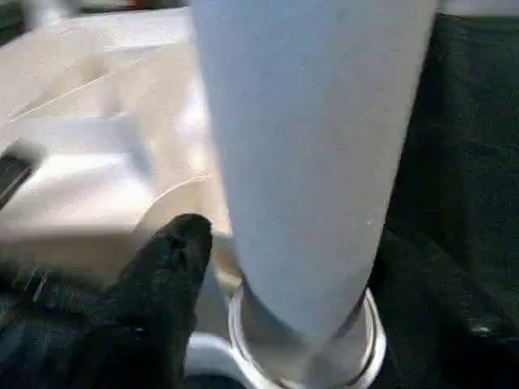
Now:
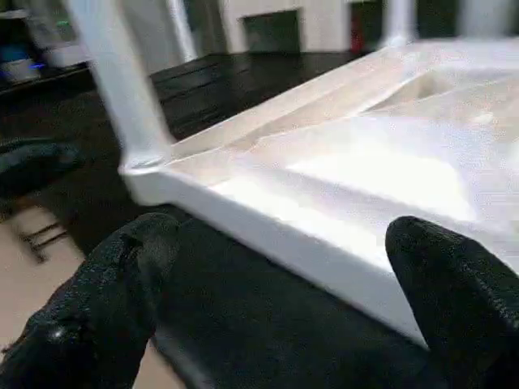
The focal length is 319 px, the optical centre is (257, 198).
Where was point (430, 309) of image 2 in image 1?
on the gripper
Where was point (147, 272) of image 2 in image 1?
on the gripper
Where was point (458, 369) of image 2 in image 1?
on the gripper
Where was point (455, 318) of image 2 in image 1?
on the gripper
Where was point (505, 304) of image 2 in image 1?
on the gripper
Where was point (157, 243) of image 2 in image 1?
on the gripper
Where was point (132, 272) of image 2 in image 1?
on the gripper
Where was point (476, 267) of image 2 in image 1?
on the gripper
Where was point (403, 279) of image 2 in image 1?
on the gripper
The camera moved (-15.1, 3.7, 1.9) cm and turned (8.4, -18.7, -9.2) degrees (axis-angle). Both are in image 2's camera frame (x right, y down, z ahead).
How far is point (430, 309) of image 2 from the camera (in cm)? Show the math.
In image 1: it moves with the camera, so can't triangulate
Depth ≈ 8.0 cm
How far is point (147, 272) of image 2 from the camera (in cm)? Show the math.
In image 1: it moves with the camera, so can't triangulate
Depth ≈ 7.9 cm
